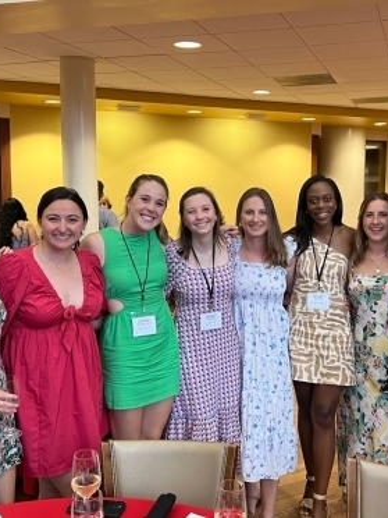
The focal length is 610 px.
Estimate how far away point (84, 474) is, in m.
1.47
